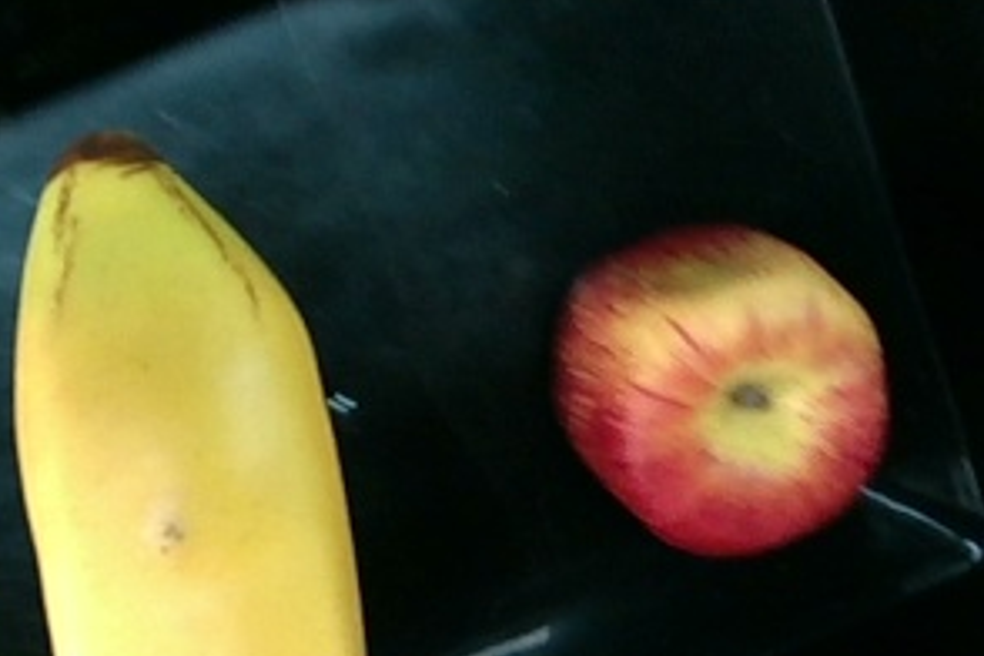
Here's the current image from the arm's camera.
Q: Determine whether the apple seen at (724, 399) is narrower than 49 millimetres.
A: No
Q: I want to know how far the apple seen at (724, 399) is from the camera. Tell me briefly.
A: I'd say 269 millimetres.
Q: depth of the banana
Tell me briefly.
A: It's roughly 132 millimetres from the lens.
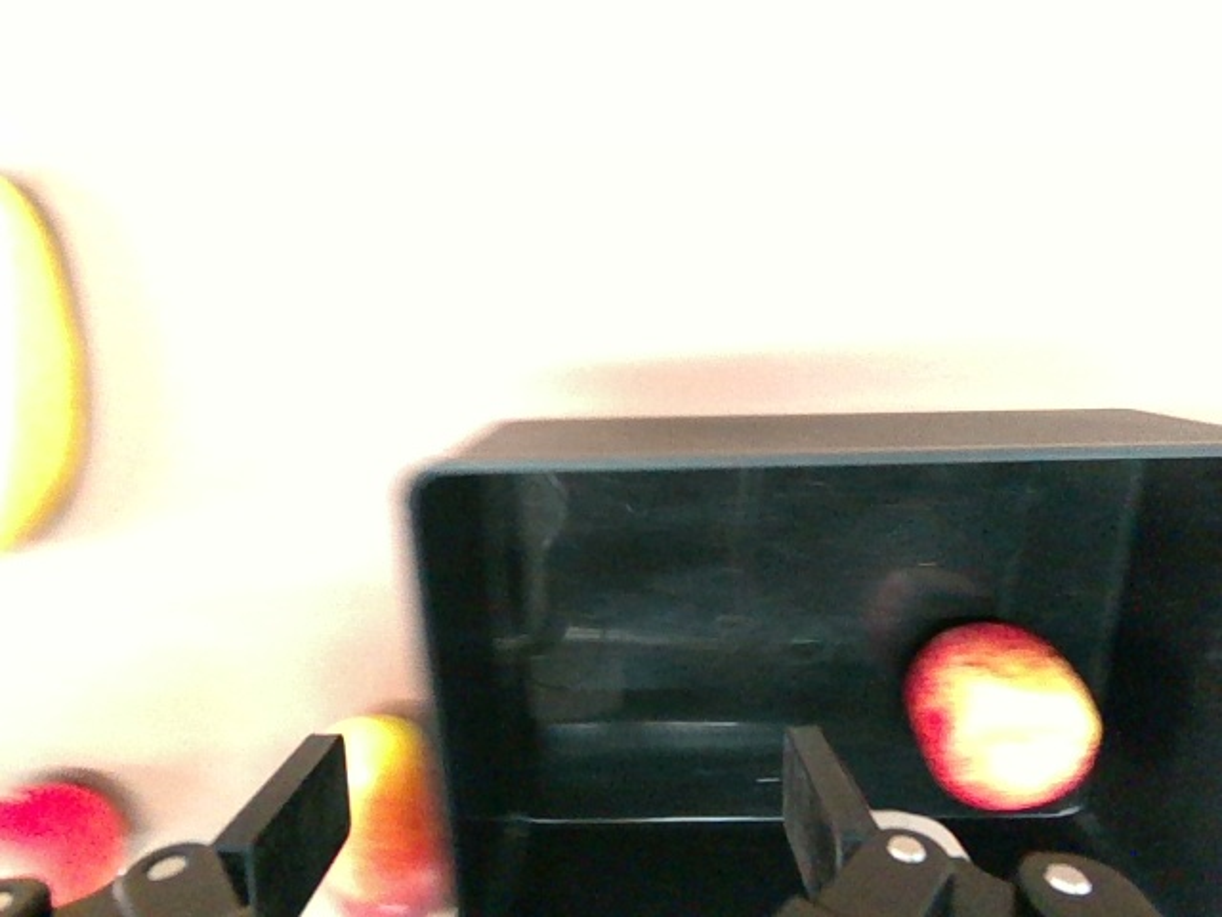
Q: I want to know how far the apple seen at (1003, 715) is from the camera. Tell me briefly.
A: I'd say 300 millimetres.
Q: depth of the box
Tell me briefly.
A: It's roughly 357 millimetres from the lens.
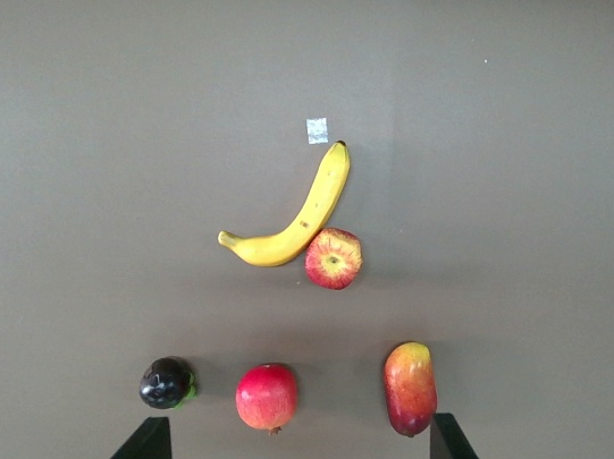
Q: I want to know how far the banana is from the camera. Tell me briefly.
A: I'd say 526 millimetres.
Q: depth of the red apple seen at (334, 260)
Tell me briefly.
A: It's roughly 498 millimetres from the lens.
